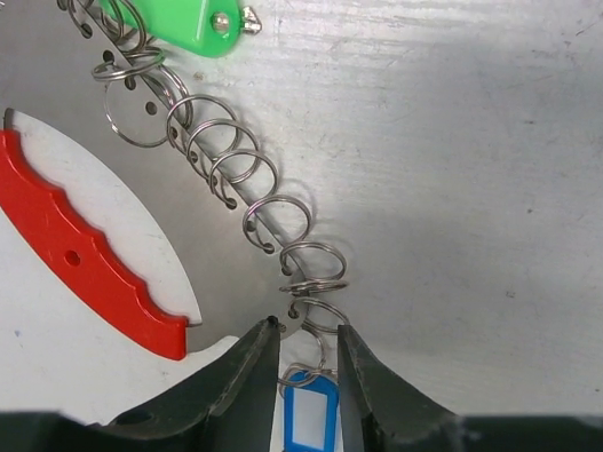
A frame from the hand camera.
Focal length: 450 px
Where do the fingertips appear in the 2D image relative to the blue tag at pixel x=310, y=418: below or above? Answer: In the 2D image, the fingertips are above the blue tag at pixel x=310, y=418.
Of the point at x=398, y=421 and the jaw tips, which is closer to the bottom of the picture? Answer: The point at x=398, y=421 is closer to the bottom edge than the jaw tips.
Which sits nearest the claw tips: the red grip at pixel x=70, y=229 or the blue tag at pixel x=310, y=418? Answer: The blue tag is closer.
